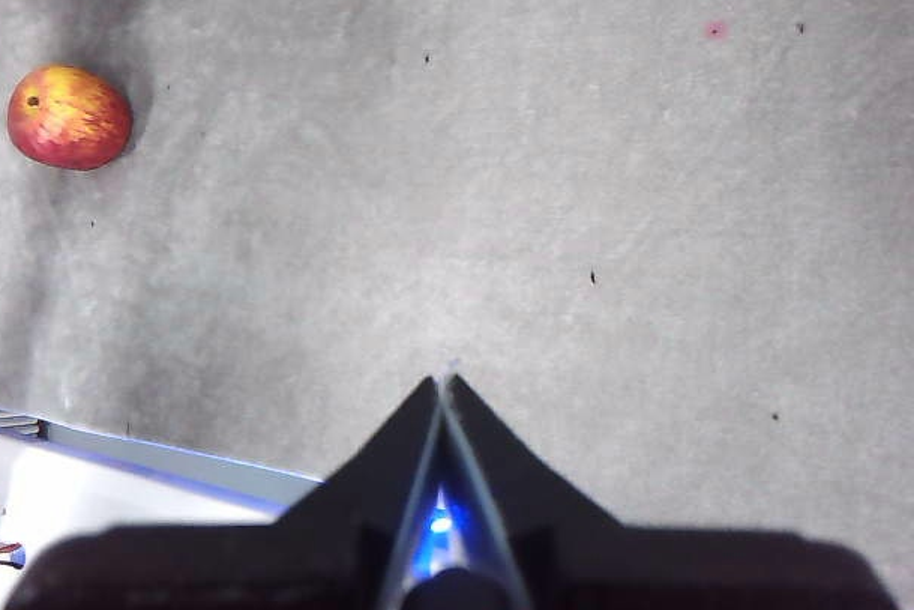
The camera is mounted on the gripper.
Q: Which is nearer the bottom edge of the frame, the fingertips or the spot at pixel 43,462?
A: the spot at pixel 43,462
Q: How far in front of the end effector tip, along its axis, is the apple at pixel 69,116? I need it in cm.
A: 35.3
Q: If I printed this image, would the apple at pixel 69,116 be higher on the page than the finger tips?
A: yes
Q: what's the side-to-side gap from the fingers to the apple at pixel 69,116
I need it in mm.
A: left by 255
